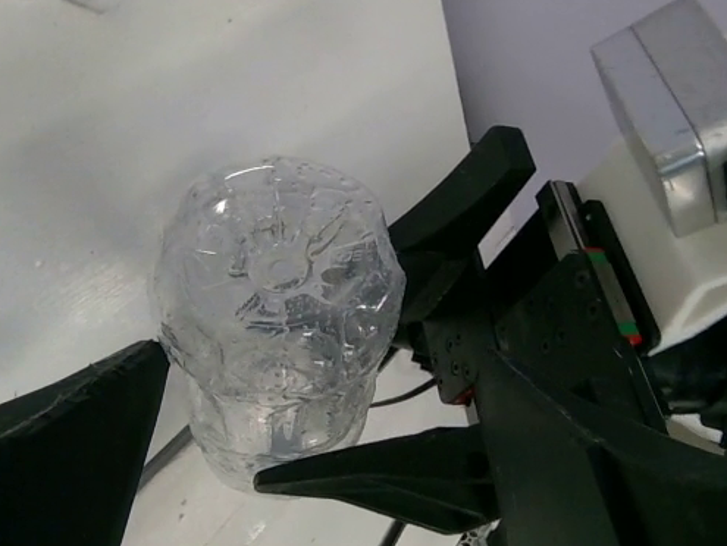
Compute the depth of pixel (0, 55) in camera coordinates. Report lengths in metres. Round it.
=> 0.31m
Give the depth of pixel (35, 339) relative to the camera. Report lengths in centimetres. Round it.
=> 34cm
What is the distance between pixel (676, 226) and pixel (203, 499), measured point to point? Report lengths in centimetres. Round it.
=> 42cm
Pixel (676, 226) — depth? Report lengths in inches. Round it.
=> 6in
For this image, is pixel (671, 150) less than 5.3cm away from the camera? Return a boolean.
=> false
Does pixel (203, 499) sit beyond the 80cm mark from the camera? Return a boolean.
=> false
